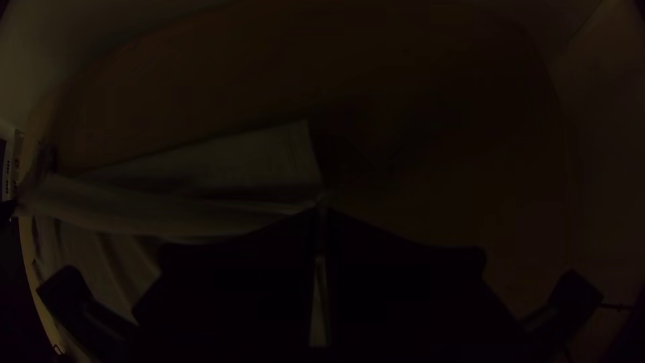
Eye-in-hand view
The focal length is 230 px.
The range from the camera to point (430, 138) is 16 cm.
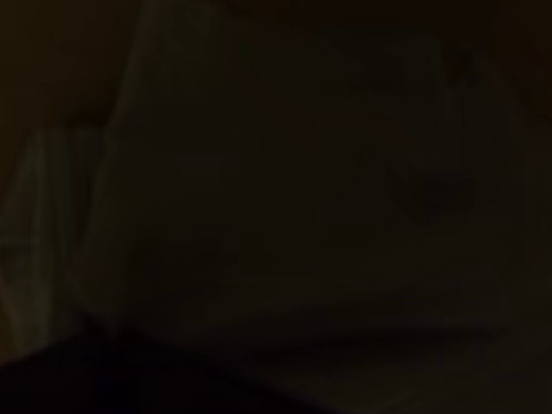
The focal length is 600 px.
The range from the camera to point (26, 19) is 21 cm.
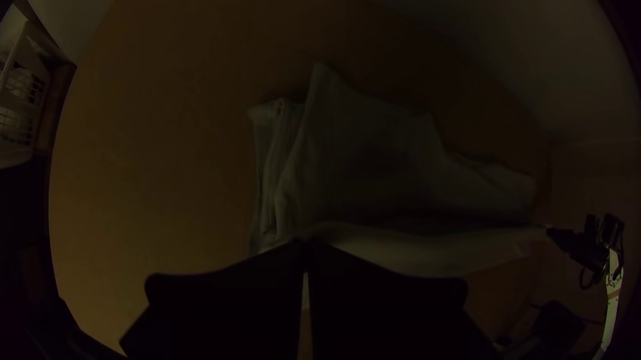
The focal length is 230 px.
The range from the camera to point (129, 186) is 19 cm.
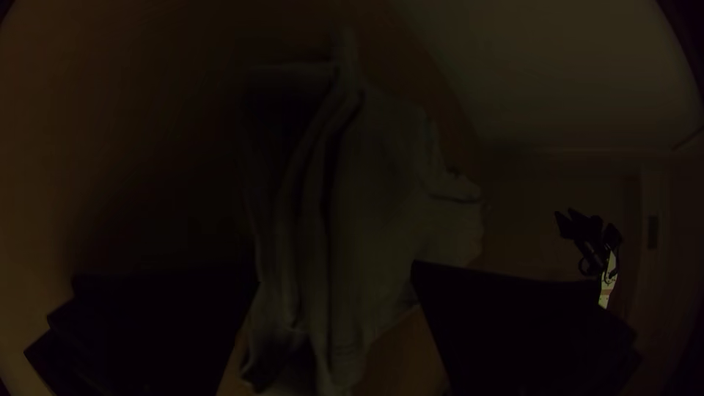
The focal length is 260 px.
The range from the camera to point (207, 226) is 10 cm.
